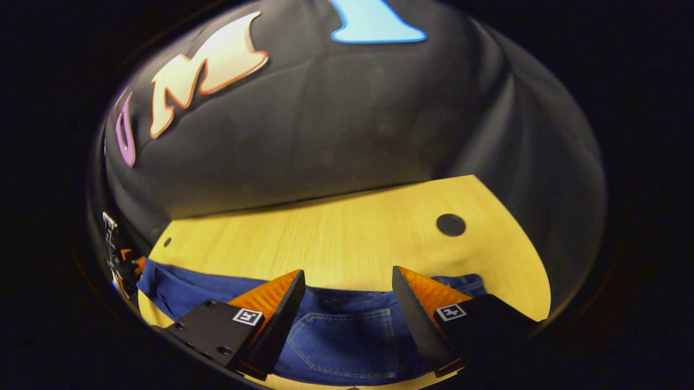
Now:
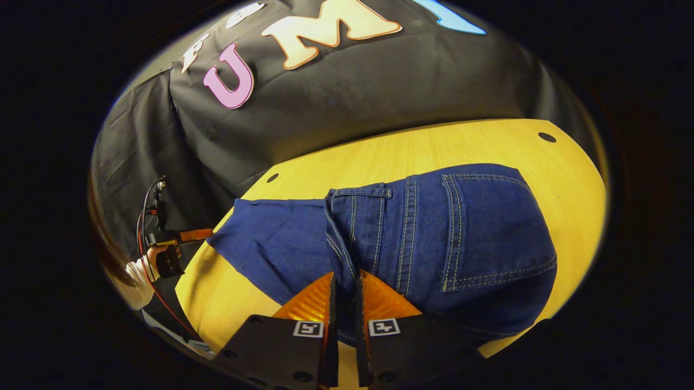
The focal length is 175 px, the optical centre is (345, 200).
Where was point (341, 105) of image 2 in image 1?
[192, 178]
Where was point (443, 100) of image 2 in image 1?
[286, 169]
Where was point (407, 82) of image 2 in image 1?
[243, 151]
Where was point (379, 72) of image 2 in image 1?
[215, 142]
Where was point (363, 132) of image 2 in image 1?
[217, 204]
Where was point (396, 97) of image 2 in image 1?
[234, 170]
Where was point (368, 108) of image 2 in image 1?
[213, 181]
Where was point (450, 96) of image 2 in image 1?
[295, 163]
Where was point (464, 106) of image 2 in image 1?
[316, 173]
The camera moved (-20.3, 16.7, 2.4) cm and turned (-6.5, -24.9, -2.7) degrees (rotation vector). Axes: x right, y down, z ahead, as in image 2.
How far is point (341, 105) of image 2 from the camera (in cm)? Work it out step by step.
Same point in image 1: (192, 178)
Lens distortion: too large to triangulate
Depth ≈ 40.3 cm
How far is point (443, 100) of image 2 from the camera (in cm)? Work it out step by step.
Same point in image 1: (286, 169)
Lens distortion: too large to triangulate
Depth ≈ 31.1 cm
